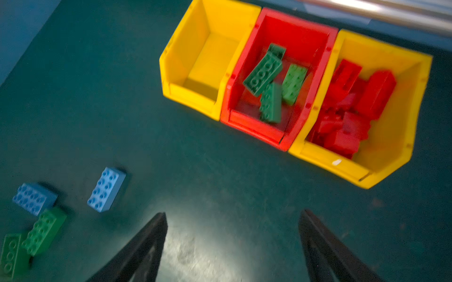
Query: If I crop the image to keep only what lies left of the gripper, will the green brick at (269, 67) still be in the crop?
Result: No.
Query: Which side of the green lego at (294, 79) is its far side from the gripper, right or left, as the camera sees it?
Result: Right.
